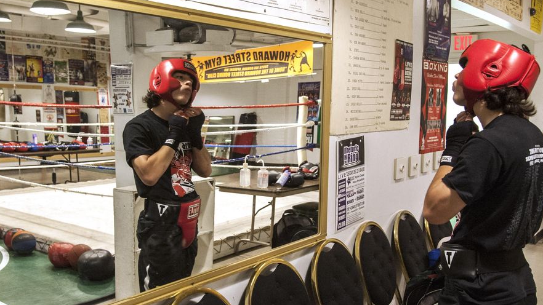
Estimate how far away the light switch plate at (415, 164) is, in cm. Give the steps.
Endpoints: (414, 155), (413, 177)
True size ~ 16.4 cm
Size in the image = sqrt((414 - 413)**2 + (177 - 155)**2) = 22 px
Focal length ~ 450 px
Depth = focal length * true size / size in the image = 450 * 16.4 / 22 = 335.5 cm
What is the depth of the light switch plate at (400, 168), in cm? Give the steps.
Endpoints: (400, 157), (400, 181)
True size ~ 16.3 cm
Size in the image = 181 - 157 = 24 px
Depth = focal length * true size / size in the image = 450 * 16.3 / 24 = 305.6 cm
